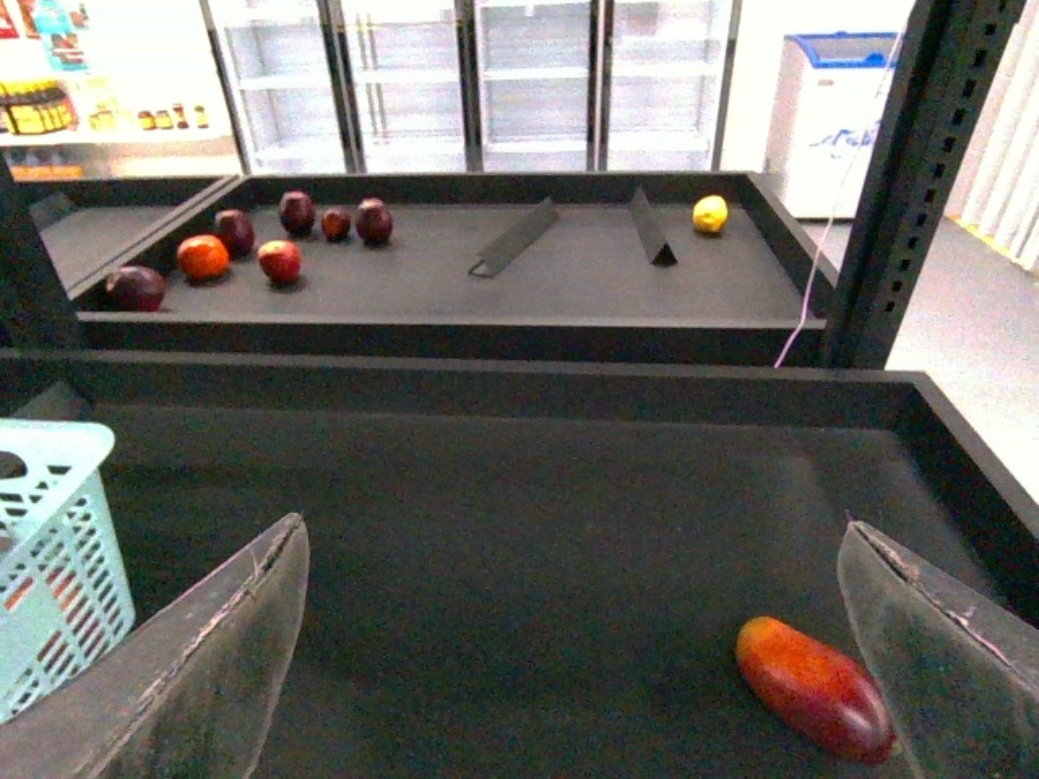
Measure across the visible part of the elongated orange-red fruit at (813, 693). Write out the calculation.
Physical size ~ 6.8 cm
Opposite edges: (792, 729), (840, 651)
Size in pixels = sqrt((840 - 792)**2 + (729 - 651)**2) = 92 px
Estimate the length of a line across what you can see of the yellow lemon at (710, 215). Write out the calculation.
Physical size ~ 8.0 cm
Opposite edges: (710, 195), (710, 236)
Size in pixels = 236 - 195 = 41 px
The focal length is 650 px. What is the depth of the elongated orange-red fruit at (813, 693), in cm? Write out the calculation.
Depth = focal length * physical size / size in pixels = 650 * 6.8 / 92 = 48.0 cm
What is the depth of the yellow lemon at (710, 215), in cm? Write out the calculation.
Depth = focal length * physical size / size in pixels = 650 * 8.0 / 41 = 126.8 cm
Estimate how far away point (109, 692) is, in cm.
6.2
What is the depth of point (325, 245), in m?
1.287
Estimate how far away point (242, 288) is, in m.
1.122
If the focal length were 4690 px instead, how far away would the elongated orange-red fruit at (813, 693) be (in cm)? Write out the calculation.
Depth = focal length * physical size / size in pixels = 4690 * 6.8 / 92 = 346.7 cm
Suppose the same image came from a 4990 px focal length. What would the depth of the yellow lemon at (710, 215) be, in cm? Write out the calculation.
Depth = focal length * physical size / size in pixels = 4990 * 8.0 / 41 = 973.7 cm
